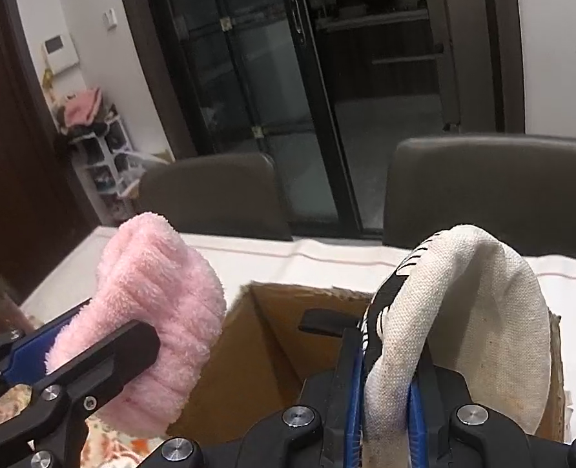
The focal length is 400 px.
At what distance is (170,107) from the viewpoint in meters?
1.811

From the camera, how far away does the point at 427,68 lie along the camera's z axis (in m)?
2.862

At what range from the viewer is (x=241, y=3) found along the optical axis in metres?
1.391

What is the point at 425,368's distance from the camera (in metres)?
0.091

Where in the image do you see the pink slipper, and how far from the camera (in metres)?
(157, 326), 0.143 metres

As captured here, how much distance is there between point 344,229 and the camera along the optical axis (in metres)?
1.853

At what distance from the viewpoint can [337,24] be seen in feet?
9.764

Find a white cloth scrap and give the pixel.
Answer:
(518, 328)

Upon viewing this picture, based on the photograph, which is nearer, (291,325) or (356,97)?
(291,325)

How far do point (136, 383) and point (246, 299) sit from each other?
18.1cm

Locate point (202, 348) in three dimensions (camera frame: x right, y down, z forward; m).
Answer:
(-0.035, 0.044, 0.152)

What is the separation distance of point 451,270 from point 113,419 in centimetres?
13.7

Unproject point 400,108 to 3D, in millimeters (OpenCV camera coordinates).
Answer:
(883, -1025, 3029)

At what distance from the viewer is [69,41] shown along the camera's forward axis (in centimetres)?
178.7

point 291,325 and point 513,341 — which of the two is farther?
point 291,325

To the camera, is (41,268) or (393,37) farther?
(393,37)

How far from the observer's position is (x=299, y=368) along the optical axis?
369 mm

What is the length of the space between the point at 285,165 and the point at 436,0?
963 mm

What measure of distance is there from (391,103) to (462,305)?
3388mm
